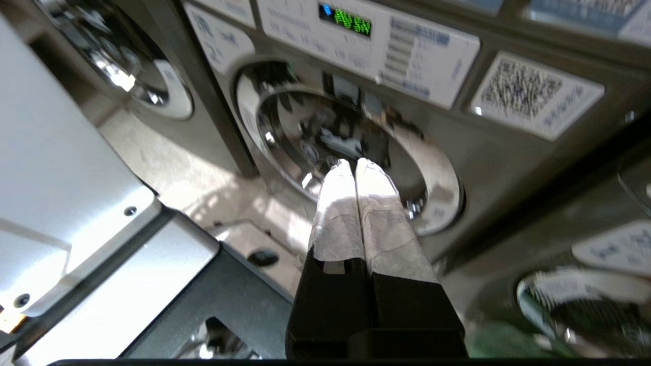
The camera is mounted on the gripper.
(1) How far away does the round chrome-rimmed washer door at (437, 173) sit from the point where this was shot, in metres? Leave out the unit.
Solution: 0.553
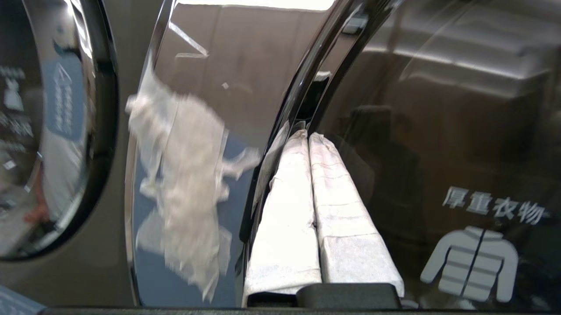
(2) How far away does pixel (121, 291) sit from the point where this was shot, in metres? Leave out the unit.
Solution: 0.394
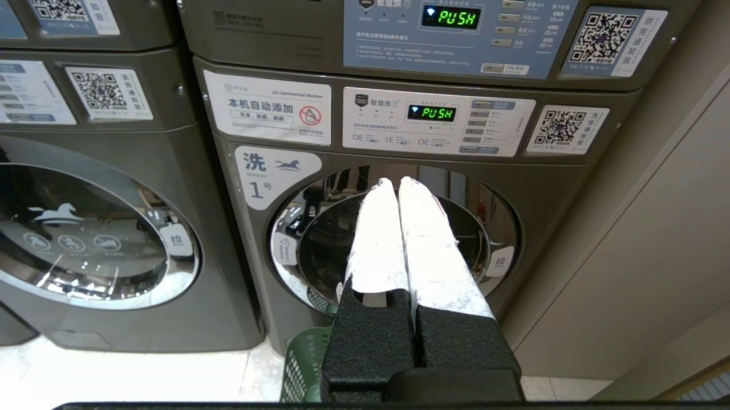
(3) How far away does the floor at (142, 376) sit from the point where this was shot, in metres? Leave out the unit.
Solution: 1.138
